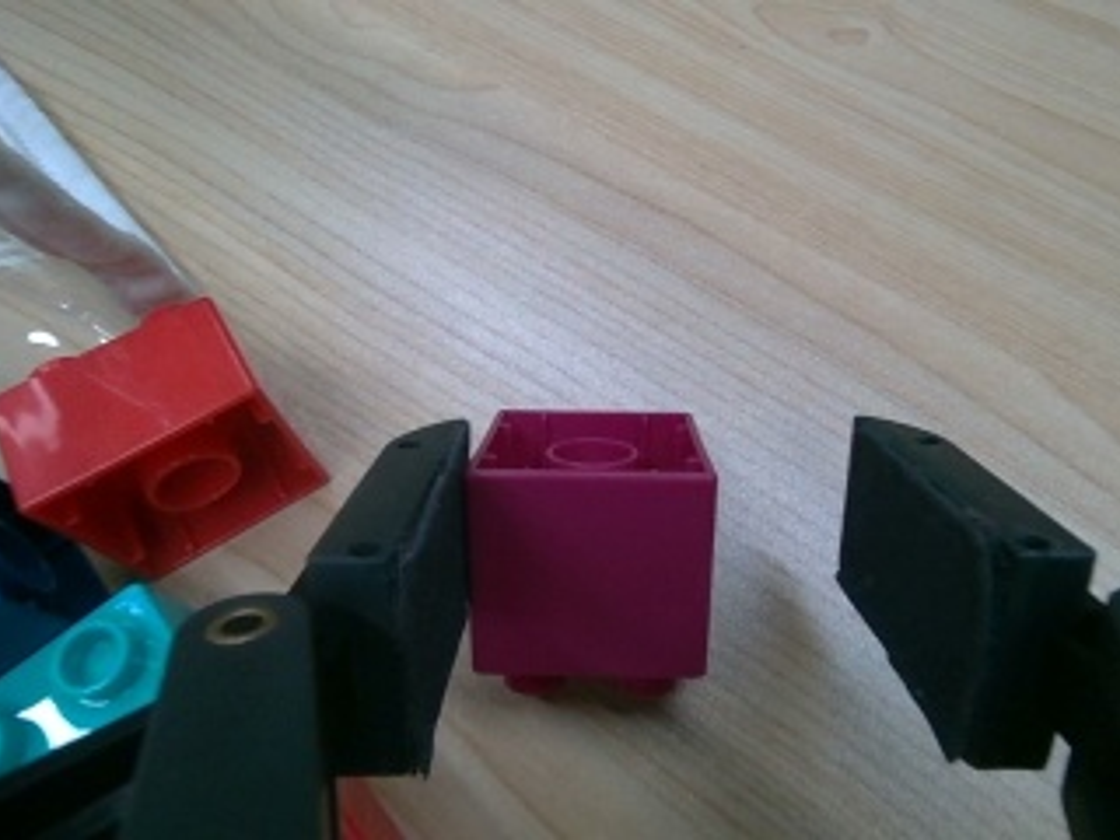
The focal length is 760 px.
* **teal block in view:** Yes.
* **table pixel:** column 974, row 211
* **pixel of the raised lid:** Not in the image.
* **red block (x, y):** column 141, row 435
